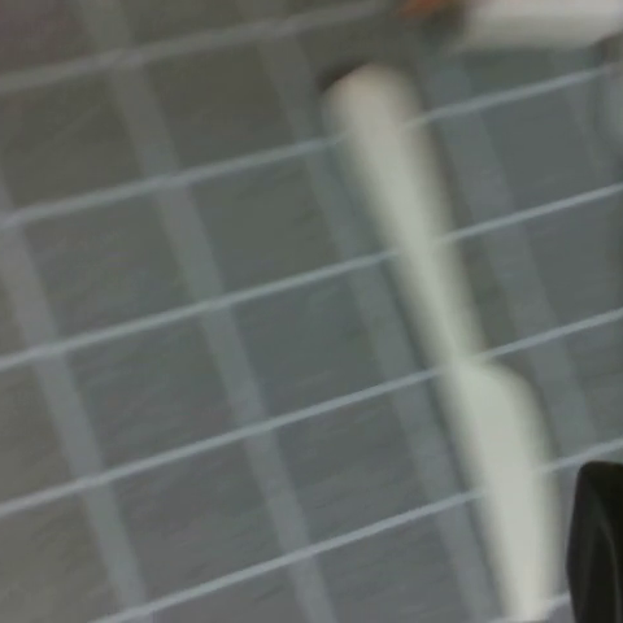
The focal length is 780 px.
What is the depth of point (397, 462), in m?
0.246
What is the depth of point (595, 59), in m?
0.282
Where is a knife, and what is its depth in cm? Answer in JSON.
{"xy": [440, 325], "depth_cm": 25.5}
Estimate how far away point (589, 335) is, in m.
0.265
